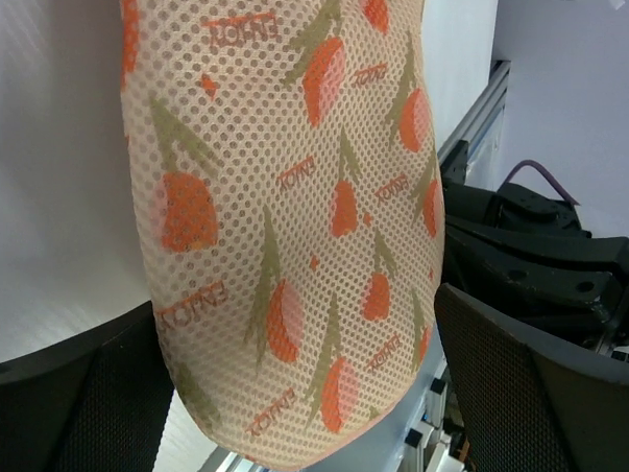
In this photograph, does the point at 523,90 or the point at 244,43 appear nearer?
the point at 244,43

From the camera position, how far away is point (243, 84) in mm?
113

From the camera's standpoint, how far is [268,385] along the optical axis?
5.28 inches

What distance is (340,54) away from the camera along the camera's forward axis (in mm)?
143

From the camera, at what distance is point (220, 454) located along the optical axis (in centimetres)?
26.2

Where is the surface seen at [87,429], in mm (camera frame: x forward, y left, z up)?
(79, 44, -38)

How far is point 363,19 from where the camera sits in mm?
150

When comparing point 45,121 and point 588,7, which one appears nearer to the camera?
point 45,121

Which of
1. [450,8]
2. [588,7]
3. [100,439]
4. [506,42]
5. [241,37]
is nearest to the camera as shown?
[100,439]

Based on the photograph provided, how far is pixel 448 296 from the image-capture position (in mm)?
132

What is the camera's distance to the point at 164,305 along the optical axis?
4.23 inches

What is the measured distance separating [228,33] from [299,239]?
0.066 metres

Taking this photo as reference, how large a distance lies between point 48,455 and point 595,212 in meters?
0.811

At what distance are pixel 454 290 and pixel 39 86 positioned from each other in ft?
0.467

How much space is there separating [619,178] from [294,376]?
69.8cm

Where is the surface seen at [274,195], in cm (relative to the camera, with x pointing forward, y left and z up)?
(12.7, 1.2, 1.2)

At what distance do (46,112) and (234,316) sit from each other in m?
0.085

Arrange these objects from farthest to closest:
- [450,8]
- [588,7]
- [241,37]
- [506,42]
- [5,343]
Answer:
[506,42], [588,7], [450,8], [5,343], [241,37]

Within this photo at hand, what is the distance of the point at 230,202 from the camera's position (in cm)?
11.3

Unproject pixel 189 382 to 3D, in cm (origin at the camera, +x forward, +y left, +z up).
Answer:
(11.4, 3.5, -4.1)

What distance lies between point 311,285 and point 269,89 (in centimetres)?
6.8

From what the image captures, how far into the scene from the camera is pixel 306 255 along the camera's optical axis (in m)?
0.145

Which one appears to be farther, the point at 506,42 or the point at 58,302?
the point at 506,42
